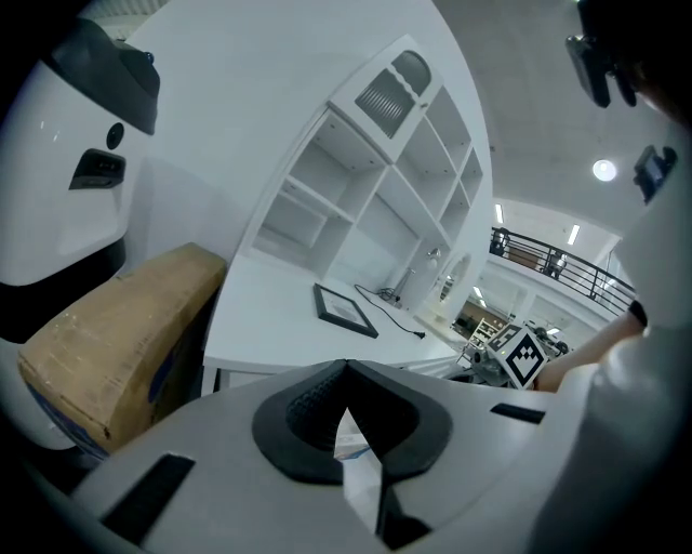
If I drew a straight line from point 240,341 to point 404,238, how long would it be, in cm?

about 104.9 cm

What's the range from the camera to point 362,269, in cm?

about 94.0 cm

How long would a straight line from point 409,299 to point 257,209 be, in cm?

about 95.1 cm

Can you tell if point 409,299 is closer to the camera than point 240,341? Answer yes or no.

no

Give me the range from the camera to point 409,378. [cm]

about 7.3 cm

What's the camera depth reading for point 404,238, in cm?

about 101.7 cm

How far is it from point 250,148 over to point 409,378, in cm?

about 76.8 cm

